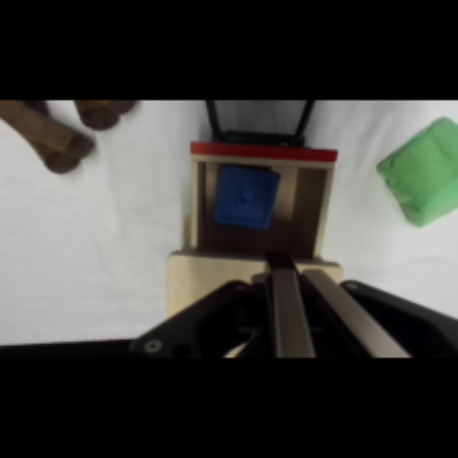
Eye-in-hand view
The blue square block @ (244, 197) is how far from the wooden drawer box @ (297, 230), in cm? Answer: 8 cm
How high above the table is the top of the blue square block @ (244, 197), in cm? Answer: 6 cm
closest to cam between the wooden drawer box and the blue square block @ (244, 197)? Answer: the blue square block
